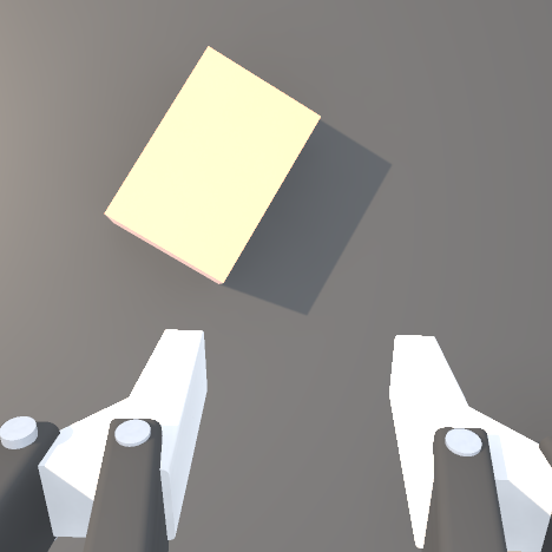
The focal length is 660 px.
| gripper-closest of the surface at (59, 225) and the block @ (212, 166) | block @ (212, 166) |
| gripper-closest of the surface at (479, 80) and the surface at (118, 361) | surface at (118, 361) |
